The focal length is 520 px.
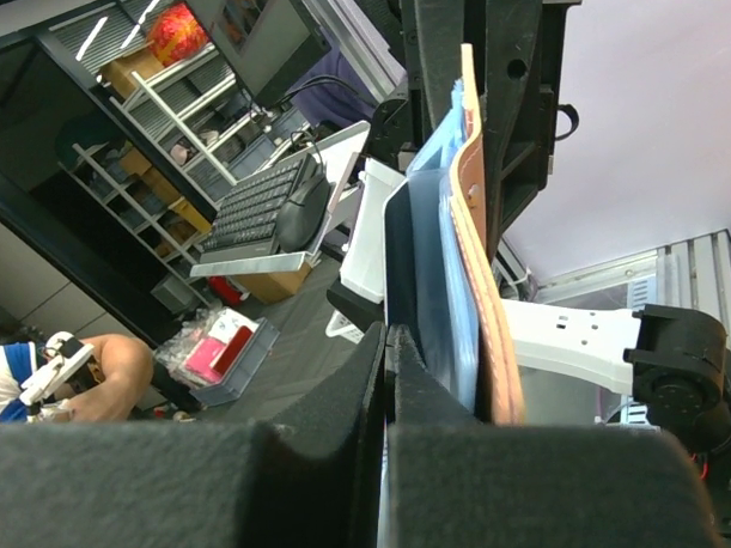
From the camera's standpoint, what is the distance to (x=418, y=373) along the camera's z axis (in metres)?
0.10

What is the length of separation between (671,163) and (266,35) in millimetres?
523

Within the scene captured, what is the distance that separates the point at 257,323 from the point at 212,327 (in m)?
0.31

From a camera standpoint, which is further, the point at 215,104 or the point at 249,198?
the point at 215,104

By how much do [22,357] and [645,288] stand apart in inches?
42.02

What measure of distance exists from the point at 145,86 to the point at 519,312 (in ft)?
13.64

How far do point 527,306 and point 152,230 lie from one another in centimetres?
462.7

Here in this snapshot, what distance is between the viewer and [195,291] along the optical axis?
190.70 inches

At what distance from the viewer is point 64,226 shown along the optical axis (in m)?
3.86

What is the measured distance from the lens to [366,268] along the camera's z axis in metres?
0.49

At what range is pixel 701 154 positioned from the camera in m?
0.59

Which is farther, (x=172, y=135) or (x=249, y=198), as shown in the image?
(x=172, y=135)

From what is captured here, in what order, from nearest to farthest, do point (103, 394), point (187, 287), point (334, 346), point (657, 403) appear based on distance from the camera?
point (657, 403) < point (103, 394) < point (334, 346) < point (187, 287)

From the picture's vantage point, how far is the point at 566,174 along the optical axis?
0.68 metres

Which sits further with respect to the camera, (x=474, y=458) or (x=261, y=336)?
(x=261, y=336)

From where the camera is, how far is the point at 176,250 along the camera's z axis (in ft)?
15.38

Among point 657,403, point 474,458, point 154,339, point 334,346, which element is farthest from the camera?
point 154,339

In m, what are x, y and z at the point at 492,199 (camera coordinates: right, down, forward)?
(0.050, -0.029, 0.197)

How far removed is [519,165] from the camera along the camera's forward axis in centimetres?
23.7

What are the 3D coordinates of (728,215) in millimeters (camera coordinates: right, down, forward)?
(471, -75, 624)

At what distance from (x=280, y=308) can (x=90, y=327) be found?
137.0 cm

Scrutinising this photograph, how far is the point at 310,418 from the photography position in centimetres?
8.2

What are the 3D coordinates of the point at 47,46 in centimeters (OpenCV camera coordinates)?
(-235.5, -169.8, 400.3)
